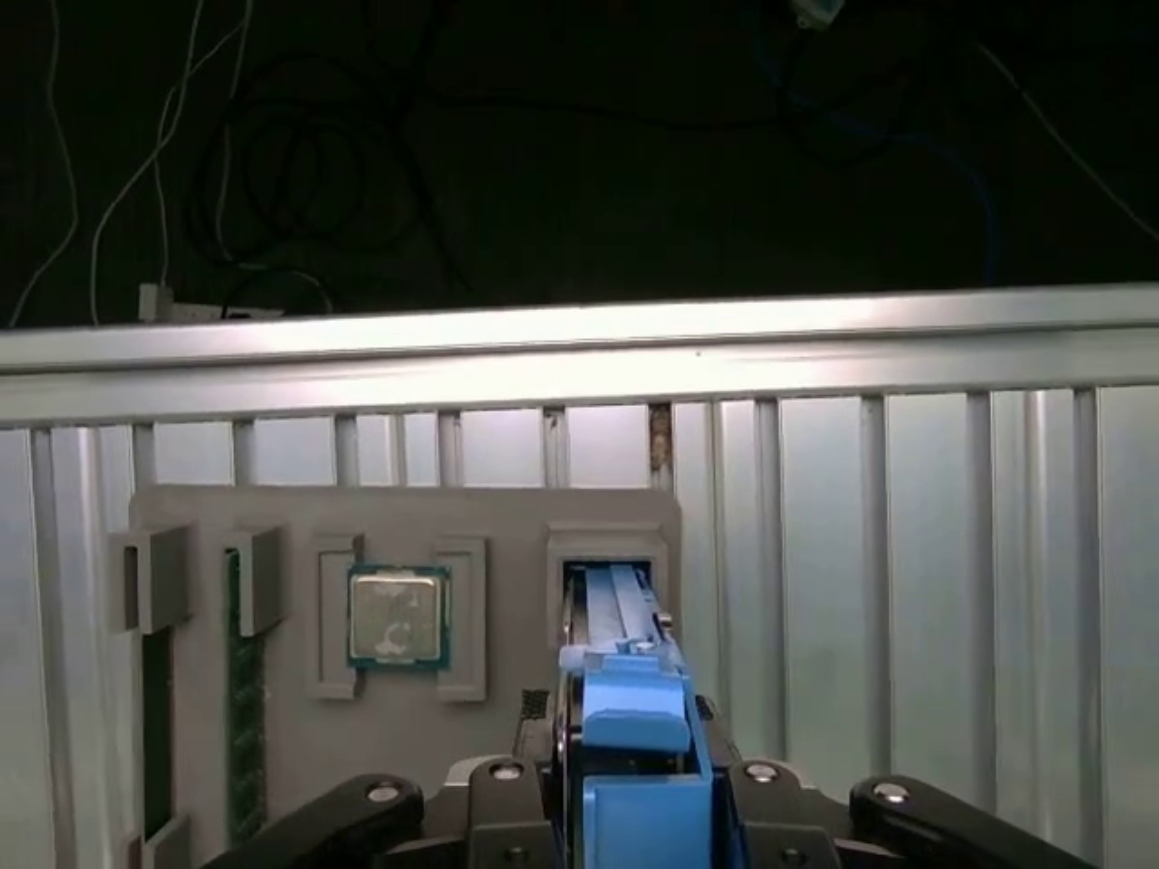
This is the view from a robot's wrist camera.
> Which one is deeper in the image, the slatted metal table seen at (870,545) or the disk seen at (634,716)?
slatted metal table
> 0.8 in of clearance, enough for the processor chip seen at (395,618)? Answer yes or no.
No.
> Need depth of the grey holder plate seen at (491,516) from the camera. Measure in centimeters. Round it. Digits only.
26
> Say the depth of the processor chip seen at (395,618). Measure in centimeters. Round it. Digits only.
25
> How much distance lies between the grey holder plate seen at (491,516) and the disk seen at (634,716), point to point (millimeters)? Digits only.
154
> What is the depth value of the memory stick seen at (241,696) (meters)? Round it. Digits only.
0.25
